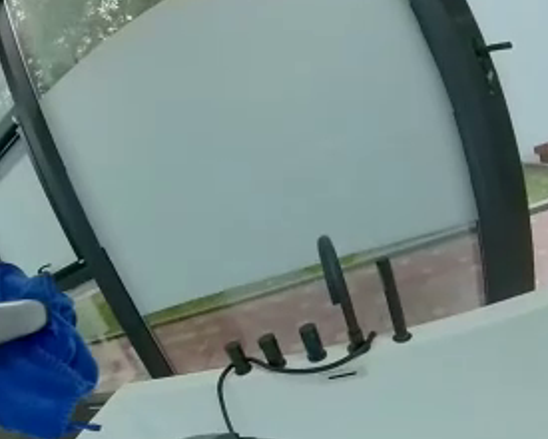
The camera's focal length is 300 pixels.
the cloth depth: 16.0 cm.
